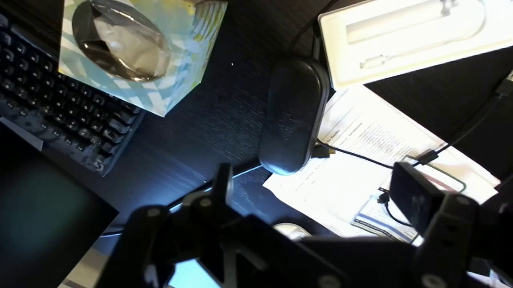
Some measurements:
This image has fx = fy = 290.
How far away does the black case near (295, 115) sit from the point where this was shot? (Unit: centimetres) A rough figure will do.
I'd say 38 centimetres.
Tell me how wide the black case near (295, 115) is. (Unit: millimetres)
72 millimetres, roughly.
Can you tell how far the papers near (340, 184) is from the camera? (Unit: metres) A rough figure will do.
It's about 0.48 metres away.
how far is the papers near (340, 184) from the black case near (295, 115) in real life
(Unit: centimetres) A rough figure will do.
About 16 centimetres.
